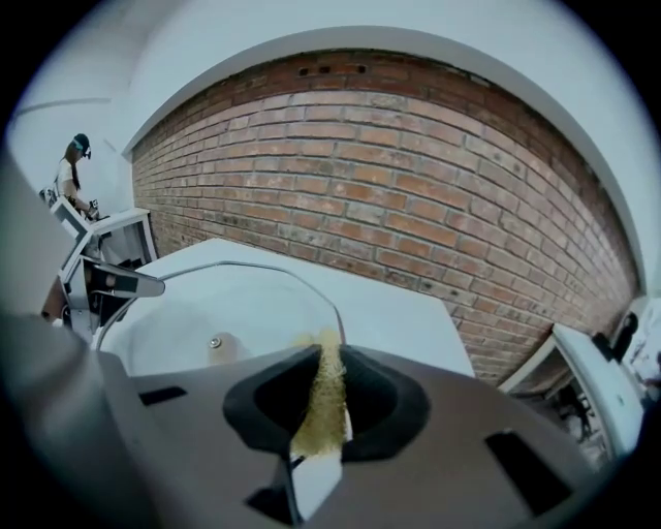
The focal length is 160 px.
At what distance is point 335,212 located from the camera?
0.48 m

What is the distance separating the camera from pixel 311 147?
0.41 meters

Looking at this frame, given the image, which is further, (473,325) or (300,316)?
(473,325)

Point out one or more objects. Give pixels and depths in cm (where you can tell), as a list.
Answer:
- person (73, 170)
- lid (248, 309): 25.6 cm
- thin yellow sponge (322, 402): 8.2 cm

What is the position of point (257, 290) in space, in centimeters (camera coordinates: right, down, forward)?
(-15.5, 4.9, 30.6)

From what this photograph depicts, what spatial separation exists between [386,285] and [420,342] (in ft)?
0.60

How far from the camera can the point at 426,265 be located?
46.0cm

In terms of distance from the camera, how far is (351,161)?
0.41m

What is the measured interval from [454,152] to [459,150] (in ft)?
0.05

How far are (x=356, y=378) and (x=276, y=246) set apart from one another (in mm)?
580

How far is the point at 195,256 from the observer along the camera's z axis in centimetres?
37.4

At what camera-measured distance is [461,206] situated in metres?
0.36

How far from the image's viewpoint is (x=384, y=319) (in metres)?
0.29

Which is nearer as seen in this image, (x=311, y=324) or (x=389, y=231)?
(x=311, y=324)

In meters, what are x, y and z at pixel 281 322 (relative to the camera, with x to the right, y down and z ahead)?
(-0.085, 0.093, 0.247)

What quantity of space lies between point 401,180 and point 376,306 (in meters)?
0.35

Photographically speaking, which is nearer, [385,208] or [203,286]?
[203,286]

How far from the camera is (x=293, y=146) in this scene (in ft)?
1.39
